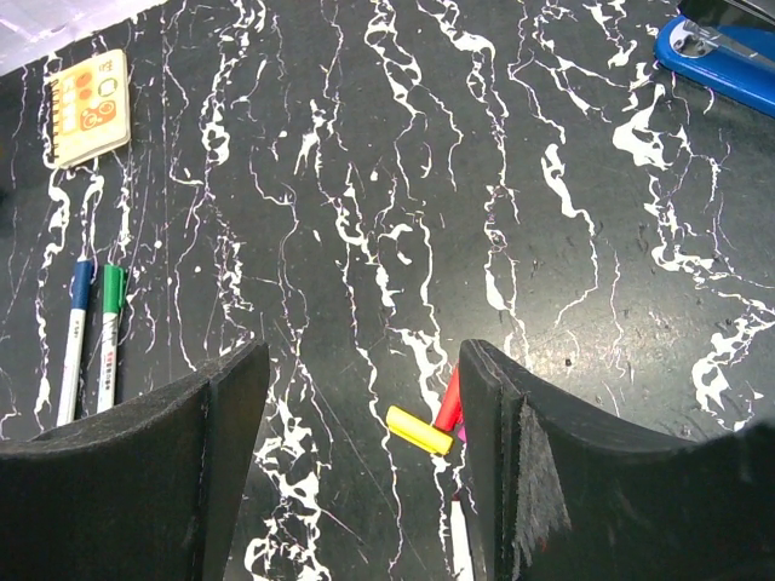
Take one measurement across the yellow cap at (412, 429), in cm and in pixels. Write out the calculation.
True span ≈ 4.2 cm
Endpoints: (386, 415), (449, 449)
Span in the image = √((449 - 386)² + (449 - 415)²) = 72 px
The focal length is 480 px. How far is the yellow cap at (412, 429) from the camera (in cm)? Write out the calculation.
Depth = focal length · true span / span in the image = 480 · 4.2 / 72 = 28.0 cm
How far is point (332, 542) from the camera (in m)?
0.291
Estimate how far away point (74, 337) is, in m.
0.377
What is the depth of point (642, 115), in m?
0.296
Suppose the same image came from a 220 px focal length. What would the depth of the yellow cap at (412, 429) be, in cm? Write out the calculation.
Depth = focal length · true span / span in the image = 220 · 4.2 / 72 = 12.8 cm
